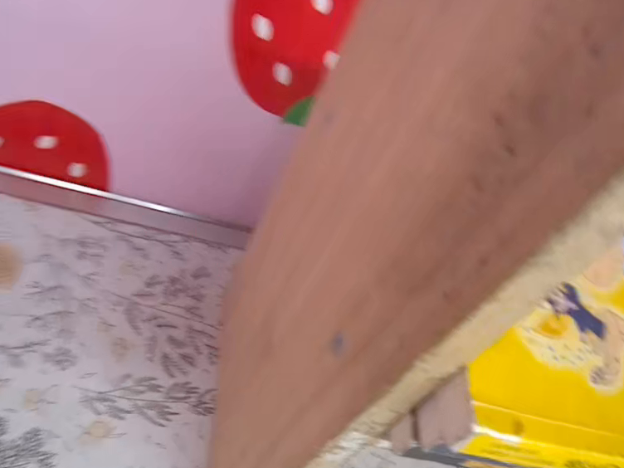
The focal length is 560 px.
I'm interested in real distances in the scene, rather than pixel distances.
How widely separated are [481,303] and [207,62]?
343 mm

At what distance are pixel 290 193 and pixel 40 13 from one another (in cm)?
21.6

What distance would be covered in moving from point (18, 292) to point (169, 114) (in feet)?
0.571

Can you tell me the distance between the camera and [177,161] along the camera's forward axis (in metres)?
0.489

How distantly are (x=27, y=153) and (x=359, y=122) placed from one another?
0.335 m

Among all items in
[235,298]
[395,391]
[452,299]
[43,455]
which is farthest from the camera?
[235,298]

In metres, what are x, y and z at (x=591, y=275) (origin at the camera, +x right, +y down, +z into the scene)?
(0.102, 0.016, 0.211)

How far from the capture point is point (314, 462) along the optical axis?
0.213m

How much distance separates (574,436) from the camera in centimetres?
16.6

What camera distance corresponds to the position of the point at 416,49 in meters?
0.216

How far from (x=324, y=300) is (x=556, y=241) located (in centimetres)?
13.3

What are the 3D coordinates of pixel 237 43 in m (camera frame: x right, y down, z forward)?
(-0.056, -0.124, 0.425)

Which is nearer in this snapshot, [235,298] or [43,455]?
[43,455]

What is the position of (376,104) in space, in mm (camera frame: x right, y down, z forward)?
(26, -48, 243)

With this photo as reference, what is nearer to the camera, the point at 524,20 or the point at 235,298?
the point at 524,20

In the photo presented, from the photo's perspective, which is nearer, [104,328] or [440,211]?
[440,211]

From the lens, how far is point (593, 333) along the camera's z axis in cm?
19.5

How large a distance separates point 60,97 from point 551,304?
389 mm

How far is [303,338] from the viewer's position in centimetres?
25.7

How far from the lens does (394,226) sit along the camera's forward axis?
0.642 ft

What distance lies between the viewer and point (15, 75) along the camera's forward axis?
0.424m

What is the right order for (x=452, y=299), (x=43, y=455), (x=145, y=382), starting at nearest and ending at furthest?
(x=452, y=299) → (x=43, y=455) → (x=145, y=382)

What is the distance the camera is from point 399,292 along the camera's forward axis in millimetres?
180
